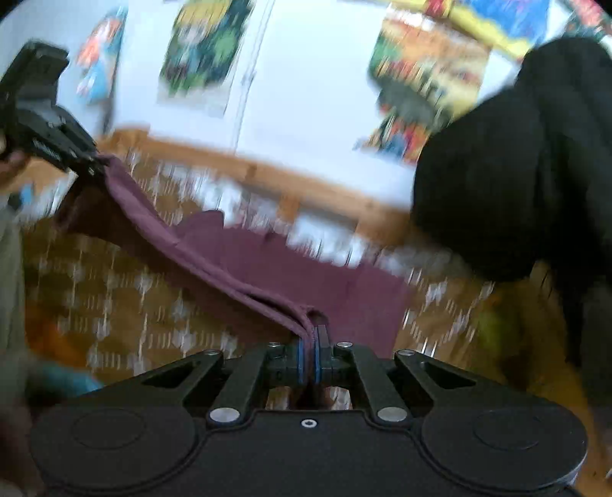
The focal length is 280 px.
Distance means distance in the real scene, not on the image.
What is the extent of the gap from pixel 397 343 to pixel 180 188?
1.855ft

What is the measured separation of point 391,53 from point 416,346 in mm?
620

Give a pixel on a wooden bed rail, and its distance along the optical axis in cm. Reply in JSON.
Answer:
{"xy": [306, 180], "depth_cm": 63.9}

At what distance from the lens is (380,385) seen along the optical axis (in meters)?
0.068

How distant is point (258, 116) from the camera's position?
2.168ft

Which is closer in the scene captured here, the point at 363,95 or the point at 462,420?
the point at 462,420

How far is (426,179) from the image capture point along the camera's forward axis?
0.385 meters

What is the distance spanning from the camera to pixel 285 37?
545mm

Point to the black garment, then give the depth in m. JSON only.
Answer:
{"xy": [516, 172], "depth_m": 0.266}

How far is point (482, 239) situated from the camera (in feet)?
1.098

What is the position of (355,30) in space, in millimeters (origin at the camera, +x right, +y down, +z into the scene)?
(105, -547, 501)

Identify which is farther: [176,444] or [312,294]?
[312,294]

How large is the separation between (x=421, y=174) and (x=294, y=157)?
1.262 ft

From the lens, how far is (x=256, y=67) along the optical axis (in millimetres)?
597

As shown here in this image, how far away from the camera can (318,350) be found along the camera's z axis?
10.6 cm

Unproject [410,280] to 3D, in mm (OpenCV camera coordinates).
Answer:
(181, 31, 501)

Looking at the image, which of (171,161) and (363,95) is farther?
(171,161)

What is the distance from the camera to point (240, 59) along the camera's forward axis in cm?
59.2

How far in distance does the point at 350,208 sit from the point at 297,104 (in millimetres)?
294

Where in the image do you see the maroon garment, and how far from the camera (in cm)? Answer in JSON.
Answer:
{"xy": [344, 283], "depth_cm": 52.4}
